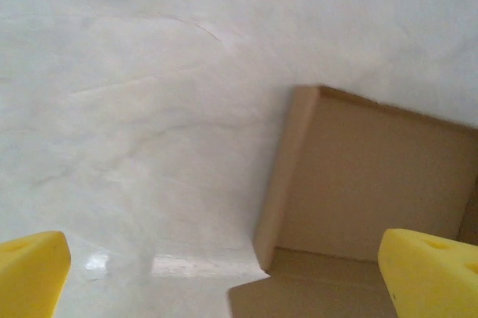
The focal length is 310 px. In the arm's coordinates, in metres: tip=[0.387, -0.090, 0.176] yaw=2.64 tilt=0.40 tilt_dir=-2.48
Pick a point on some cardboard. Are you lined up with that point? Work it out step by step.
Cardboard: pixel (364, 168)
Where the gripper would land: (189, 157)
Error right in the image ~ 0.153 m
Error up in the image ~ -0.014 m
Image right, in the arm's axes = (cos(yaw), sin(yaw)) = (cos(2.64), sin(2.64)) = (-0.877, 0.481)
Image up, in the arm's axes = (-sin(yaw), cos(yaw)) = (-0.481, -0.877)
Move = error right * image right + error up * image up = 0.153 * (-0.877, 0.481) + (-0.014) * (-0.481, -0.877) = (-0.127, 0.086) m
Goal = tip + move = (0.387, -0.090) + (-0.127, 0.086) = (0.260, -0.004) m
Distance to move = sqrt((-0.127)**2 + 0.086**2) = 0.153 m
Lined up (within 0.02 m)? 0.153 >= 0.02, so no
